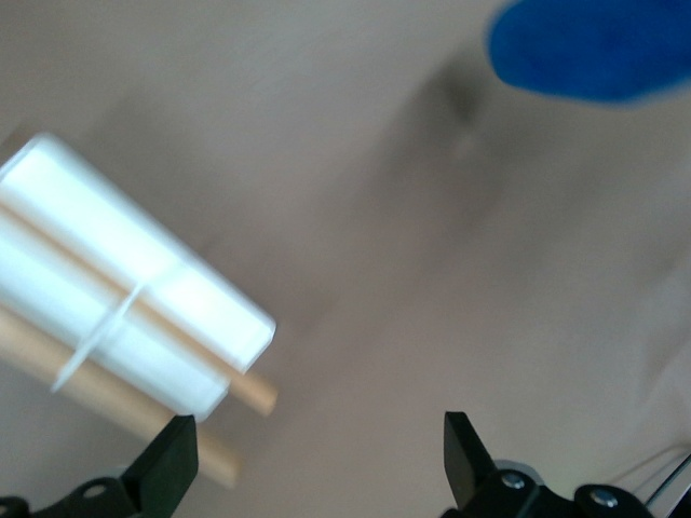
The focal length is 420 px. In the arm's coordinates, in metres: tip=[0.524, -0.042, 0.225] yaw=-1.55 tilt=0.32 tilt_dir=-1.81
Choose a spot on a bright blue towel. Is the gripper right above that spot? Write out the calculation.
Bright blue towel: pixel (608, 51)
Going straight down, the gripper lands at: (258, 291)
Gap right in the image ~ 0.221 m
Gap up in the image ~ 0.178 m
Image right, in the arm's axes = (cos(yaw), sin(yaw)) = (cos(-1.55), sin(-1.55)) = (0.021, -1.000)
Image up, in the arm's axes = (-sin(yaw), cos(yaw)) = (1.000, 0.021)
Move = gap right * image right + gap up * image up = 0.221 * (0.021, -1.000) + 0.178 * (1.000, 0.021) = (0.183, -0.217) m
New position = tip + move = (0.524, -0.042) + (0.183, -0.217) = (0.707, -0.259) m
Distance to move = sqrt(0.183**2 + (-0.217)**2) = 0.284 m
Lined up (within 0.02 m)? 0.284 >= 0.02, so no
